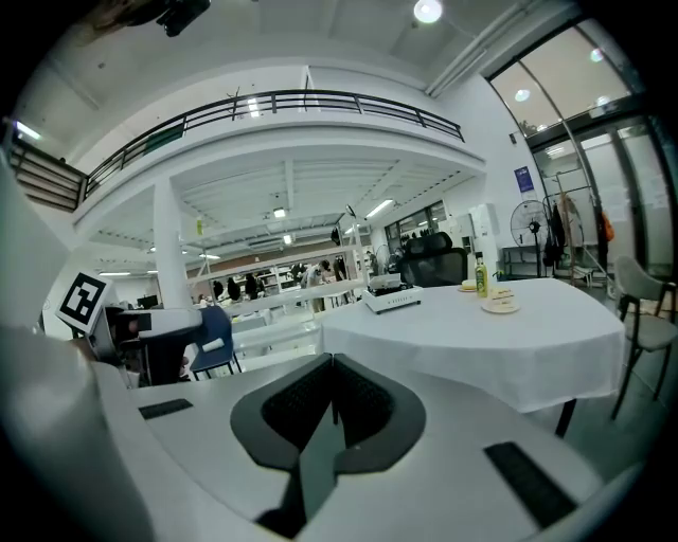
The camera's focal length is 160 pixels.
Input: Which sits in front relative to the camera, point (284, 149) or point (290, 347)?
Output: point (284, 149)
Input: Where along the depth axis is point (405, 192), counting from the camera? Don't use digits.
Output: three hundred ninety-eight centimetres
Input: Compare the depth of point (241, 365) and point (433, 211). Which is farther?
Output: point (433, 211)
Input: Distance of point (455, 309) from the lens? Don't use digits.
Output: fifty-six centimetres
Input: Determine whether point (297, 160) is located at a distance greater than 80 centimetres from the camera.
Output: yes
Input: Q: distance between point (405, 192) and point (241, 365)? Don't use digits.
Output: five hundred twenty-eight centimetres
